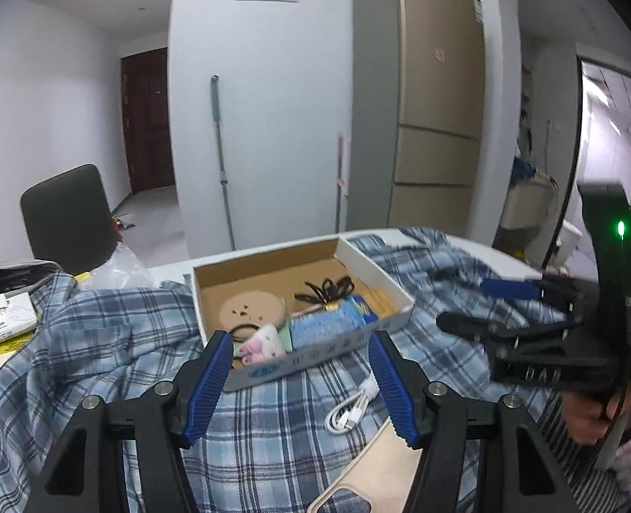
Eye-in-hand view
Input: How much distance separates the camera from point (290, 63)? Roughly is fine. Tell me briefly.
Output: Point (290, 63) sits about 1108 millimeters away.
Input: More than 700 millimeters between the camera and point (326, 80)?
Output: Yes.
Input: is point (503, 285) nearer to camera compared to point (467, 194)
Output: Yes.
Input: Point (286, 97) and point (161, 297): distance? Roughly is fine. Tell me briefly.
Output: I get 1241 millimeters.
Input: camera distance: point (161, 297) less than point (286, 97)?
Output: Yes.
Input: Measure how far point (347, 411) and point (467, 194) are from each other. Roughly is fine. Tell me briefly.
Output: They're about 1351 millimeters apart.
